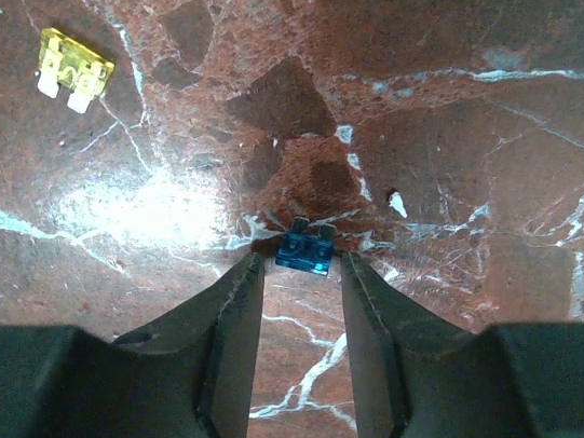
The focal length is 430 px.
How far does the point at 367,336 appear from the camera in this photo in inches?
2.93

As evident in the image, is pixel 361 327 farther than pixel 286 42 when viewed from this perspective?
No

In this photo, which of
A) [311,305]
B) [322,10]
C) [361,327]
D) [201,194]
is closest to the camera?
[361,327]

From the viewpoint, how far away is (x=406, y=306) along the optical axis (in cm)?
9.2

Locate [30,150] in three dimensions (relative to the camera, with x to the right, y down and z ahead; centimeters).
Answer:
(-8.2, -2.2, 13.4)

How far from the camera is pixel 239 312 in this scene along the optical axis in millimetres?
92

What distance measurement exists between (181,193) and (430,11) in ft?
0.302

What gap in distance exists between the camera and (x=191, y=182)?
0.138 metres

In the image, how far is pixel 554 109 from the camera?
12.3 cm

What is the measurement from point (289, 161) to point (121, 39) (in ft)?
0.194

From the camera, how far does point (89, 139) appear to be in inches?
5.19

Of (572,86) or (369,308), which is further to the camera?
(572,86)

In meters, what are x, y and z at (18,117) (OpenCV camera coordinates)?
(-0.083, -0.031, 0.129)

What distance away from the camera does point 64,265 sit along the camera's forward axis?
15.4 centimetres

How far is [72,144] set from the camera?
0.436ft

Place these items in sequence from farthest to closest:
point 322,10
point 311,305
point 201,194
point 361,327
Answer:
point 311,305 → point 201,194 → point 322,10 → point 361,327

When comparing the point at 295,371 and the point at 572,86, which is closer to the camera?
the point at 572,86

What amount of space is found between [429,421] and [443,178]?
98 millimetres

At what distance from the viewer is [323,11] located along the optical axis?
11.3 cm

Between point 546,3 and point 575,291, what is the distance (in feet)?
0.337

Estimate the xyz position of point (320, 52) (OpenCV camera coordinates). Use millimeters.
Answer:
(8, -47, 118)

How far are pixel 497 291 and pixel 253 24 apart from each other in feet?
0.410
